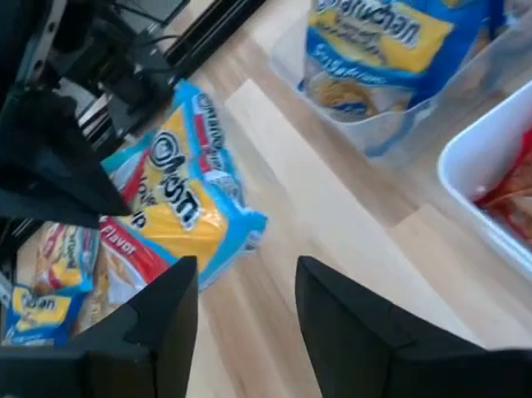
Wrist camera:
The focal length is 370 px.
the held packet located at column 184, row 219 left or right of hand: left
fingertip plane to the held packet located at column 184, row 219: 8.2 centimetres
